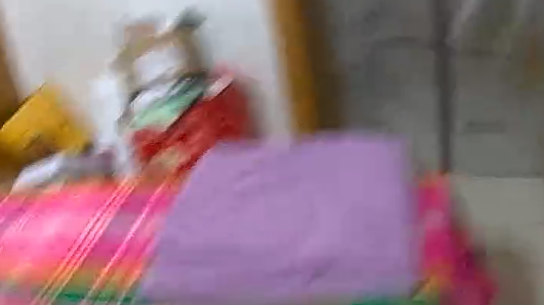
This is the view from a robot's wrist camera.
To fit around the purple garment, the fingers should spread 211 millimetres.
